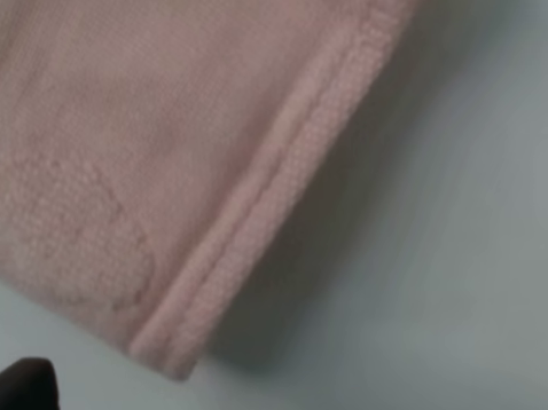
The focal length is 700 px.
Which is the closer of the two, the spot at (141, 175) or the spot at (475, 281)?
The spot at (141, 175).
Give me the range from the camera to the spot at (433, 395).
159 mm.
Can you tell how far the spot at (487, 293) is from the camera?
152 mm.
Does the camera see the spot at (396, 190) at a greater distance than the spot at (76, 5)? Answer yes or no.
Yes.
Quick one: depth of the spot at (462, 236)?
150 mm.
